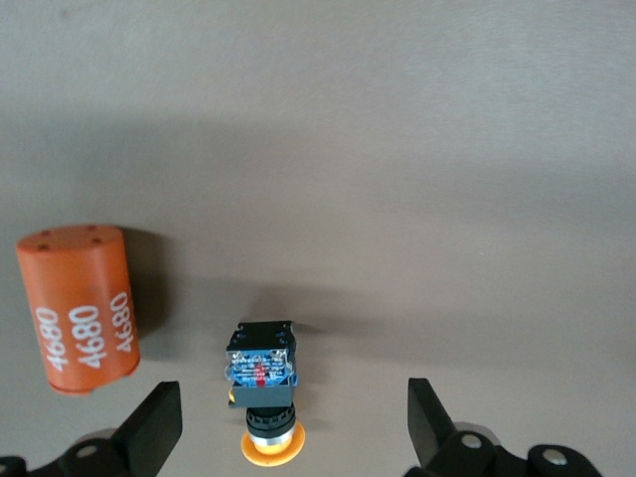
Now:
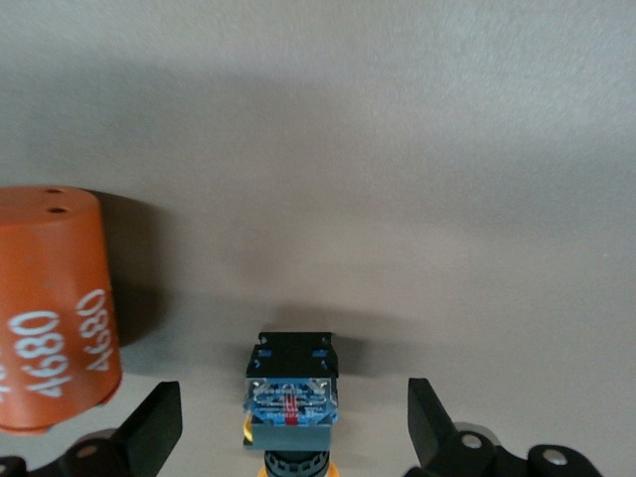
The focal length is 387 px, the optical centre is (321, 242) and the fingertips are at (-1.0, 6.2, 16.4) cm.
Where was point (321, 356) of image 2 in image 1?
[281, 335]
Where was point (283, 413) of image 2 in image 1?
[254, 377]
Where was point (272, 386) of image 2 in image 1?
[245, 357]
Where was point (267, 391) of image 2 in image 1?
[242, 360]
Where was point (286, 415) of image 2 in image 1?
[257, 379]
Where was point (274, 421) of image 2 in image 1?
[249, 384]
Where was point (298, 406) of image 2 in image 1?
[264, 371]
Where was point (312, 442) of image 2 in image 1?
[277, 399]
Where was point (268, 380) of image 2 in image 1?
[242, 352]
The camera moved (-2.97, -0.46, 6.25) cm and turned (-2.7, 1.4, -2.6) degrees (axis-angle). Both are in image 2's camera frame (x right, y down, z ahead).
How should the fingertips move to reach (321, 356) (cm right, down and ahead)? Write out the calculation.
In image 1: (281, 335)
Lens distortion: small
Corrected for the turn = (281, 335) rotated by (2.7, -1.4, 2.6) degrees = (268, 314)
Parallax in x = 268 − 321 = -53 px
Pixels from centre = 268 − 321 = -53 px
Depth = (focal length × move right − pixels from centre × move ahead) / parallax = (387 × (-2.97) − (-53) × 6.25) / (-53) = (-1149.39 − (-331.25)) / (-53) = -818.14 / (-53) = 15.4 cm
Right of the camera = (x − centre x) × depth / focal length = (321 − 321) × 15.4 / 387 = 0.0 cm
Down from the camera = (y − centre y) × depth / focal length = (356 − 242) × 15.4 / 387 = 4.5 cm
From the fingertips = (right, down, depth) − fingertips = (0.0, 4.5, 15.4) − (-1.0, 6.2, 16.4) = (1.0, -1.7, -1.0) cm
If I closed now, would that point be between the fingertips? maybe
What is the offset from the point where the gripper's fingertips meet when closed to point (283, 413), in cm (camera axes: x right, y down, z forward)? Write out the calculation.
In image 1: (254, 377)
Lens distortion: small
Corrected for the turn = (254, 377) rotated by (2.7, -1.4, 2.6) degrees = (240, 354)
Parallax in y = 354 − 413 = -59 px
Pixels from centre = 354 − 242 = 112 px
Depth = (focal length × move down − pixels from centre × move ahead) / parallax = (387 × (-0.46) − 112 × 6.25) / (-59) = (-178.02 − 700) / (-59) = -878.02 / (-59) = 14.9 cm
Right of the camera = (x − centre x) × depth / focal length = (283 − 321) × 14.9 / 387 = -1.5 cm
Down from the camera = (y − centre y) × depth / focal length = (413 − 242) × 14.9 / 387 = 6.6 cm
From the fingertips = (right, down, depth) − fingertips = (-1.5, 6.6, 14.9) − (-1.0, 6.2, 16.4) = (-0.5, 0.4, -1.5) cm
If I closed now, would that point be between the fingertips? yes
